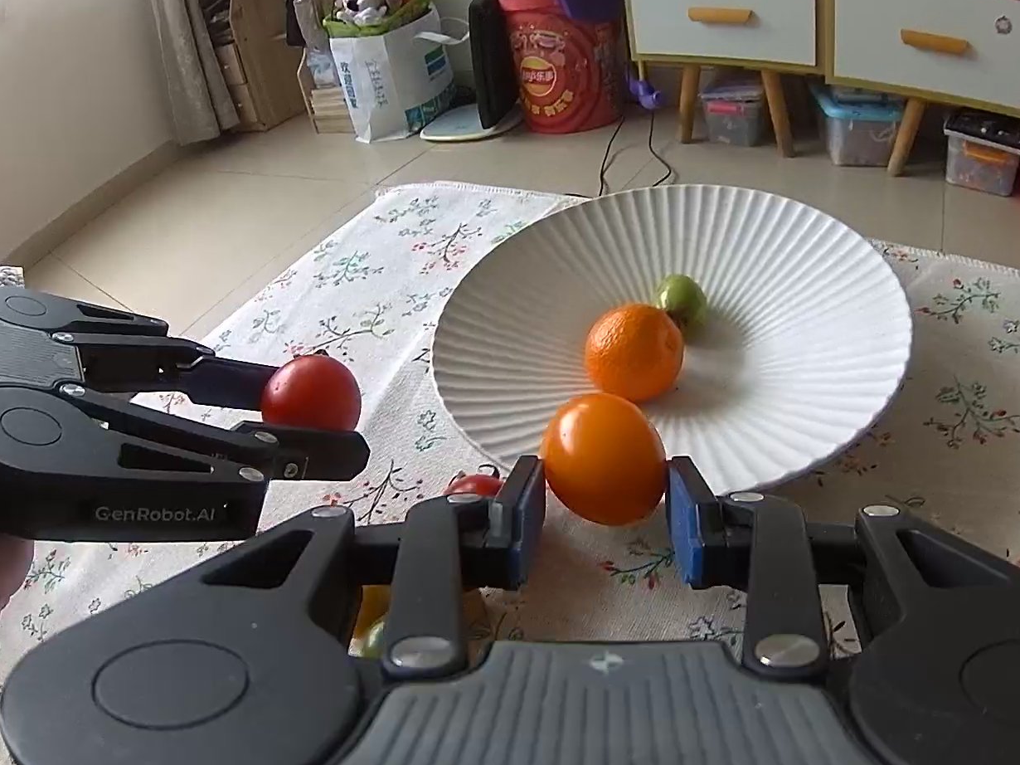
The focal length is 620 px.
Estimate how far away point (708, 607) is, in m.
0.193
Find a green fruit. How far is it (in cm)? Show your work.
Location: (680, 294)
Endpoints: (662, 281), (703, 320)
Span in pixels = sqrt((703 - 662)^2 + (320 - 281)^2) = 57 px
Actual span ≈ 2.7 cm
Distance from the camera = focal length * actual span / span in pixels = 620 * 2.7 / 57 = 29.4 cm
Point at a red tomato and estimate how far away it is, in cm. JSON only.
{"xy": [311, 392], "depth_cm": 19.4}
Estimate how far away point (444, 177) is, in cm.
127.8
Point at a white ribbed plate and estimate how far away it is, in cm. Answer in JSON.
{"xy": [799, 353], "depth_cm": 25.7}
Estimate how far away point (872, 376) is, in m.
0.217
